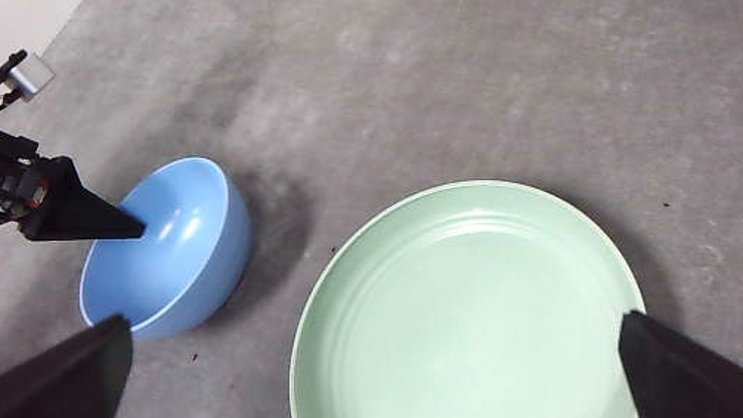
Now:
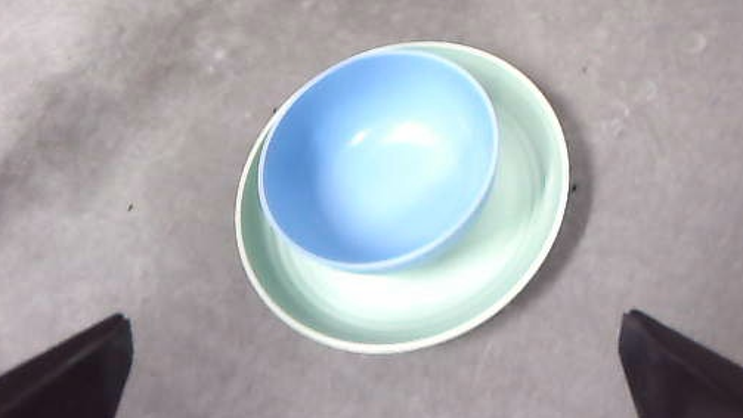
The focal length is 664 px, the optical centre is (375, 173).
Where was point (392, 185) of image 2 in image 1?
[454, 341]
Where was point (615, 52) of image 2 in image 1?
[701, 183]
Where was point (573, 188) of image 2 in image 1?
hidden
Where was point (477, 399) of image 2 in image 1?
out of view
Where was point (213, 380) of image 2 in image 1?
out of view
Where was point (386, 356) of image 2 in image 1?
out of view
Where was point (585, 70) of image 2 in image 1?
[667, 205]
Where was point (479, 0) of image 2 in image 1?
[543, 124]
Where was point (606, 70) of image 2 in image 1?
[691, 205]
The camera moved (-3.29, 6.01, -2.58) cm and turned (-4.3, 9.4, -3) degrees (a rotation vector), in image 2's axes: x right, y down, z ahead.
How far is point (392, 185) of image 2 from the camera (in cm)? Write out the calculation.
Same point in image 1: (454, 341)
Lens distortion: small
With the camera's turn undone = (454, 341) rotated by (4.3, -9.4, 3) degrees = (337, 289)
Parallax in y = 289 - 185 = 104 px
Pixels from centre = 289 - 173 = 116 px
Depth = (focal length * move down - pixels from centre * move ahead) / parallax = (664 * 6.01 - 116 * (-2.58)) / 104 = (3990.64 - (-299.28)) / 104 = 4289.92 / 104 = 41.2 cm
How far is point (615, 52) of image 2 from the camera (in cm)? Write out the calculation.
Same point in image 1: (701, 183)
Lens distortion: small
With the camera's turn undone = (701, 183) rotated by (4.3, -9.4, 3) degrees = (575, 147)
Parallax in y = 147 - 52 = 95 px
Pixels from centre = 147 - 173 = -26 px
Depth = (focal length * move down - pixels from centre * move ahead) / parallax = (664 * 6.01 - (-26) * (-2.58)) / 95 = (3990.64 - 67.08) / 95 = 3923.56 / 95 = 41.3 cm
